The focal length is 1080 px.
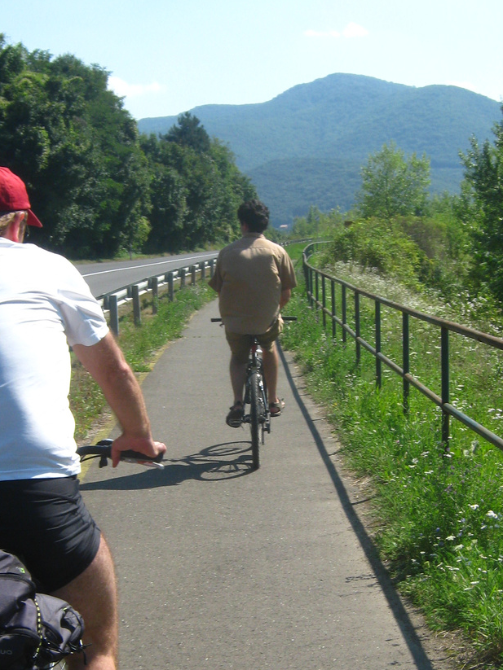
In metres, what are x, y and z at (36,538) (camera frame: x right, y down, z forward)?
(-0.52, 0.49, 2.56)

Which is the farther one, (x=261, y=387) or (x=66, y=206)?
(x=66, y=206)

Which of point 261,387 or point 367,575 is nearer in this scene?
point 367,575

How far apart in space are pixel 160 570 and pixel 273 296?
3751 mm

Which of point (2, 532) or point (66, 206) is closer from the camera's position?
point (2, 532)

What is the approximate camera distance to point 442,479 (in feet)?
21.5

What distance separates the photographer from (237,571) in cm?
595

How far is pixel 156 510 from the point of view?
7463mm

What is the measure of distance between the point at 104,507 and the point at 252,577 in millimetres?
2010

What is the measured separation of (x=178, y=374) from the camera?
14.7m

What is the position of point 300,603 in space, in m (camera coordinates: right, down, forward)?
(0.25, 1.36, 5.39)

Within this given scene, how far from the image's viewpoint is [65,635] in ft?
8.12

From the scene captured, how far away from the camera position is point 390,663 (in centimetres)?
457

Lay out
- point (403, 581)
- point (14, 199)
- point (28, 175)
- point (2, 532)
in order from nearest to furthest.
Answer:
point (2, 532) < point (14, 199) < point (403, 581) < point (28, 175)

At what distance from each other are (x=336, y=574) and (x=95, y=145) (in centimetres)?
6516

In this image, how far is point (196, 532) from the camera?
6.86m

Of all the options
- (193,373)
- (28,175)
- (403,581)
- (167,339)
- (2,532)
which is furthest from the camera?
(28,175)

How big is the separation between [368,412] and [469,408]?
158cm

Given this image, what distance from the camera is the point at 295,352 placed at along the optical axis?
667 inches

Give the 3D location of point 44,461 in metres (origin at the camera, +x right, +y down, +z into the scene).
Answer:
(-0.50, 0.30, 2.58)

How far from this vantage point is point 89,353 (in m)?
2.94

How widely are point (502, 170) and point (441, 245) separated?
5.37 meters

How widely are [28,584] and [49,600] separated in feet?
0.69
